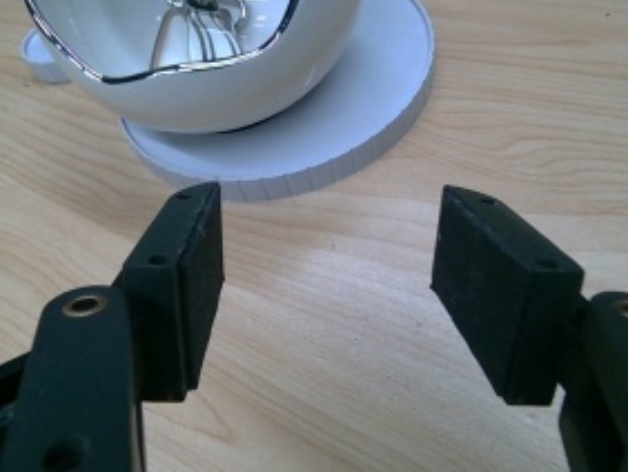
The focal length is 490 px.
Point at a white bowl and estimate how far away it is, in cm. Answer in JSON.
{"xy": [194, 67], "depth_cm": 16.6}
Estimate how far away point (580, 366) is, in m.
0.07
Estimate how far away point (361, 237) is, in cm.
19.7
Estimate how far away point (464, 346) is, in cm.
16.5
